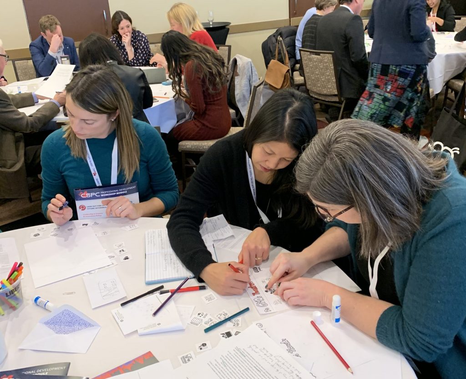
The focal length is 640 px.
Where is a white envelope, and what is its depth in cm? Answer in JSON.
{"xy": [62, 332], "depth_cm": 128.5}
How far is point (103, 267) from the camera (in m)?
1.47
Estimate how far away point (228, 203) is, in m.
1.68
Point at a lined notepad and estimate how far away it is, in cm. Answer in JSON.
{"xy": [162, 259], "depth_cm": 148.1}
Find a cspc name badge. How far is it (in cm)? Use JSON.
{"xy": [99, 194], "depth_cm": 164.9}
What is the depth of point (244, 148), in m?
1.60
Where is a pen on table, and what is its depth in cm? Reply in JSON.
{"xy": [331, 346], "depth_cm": 122.1}
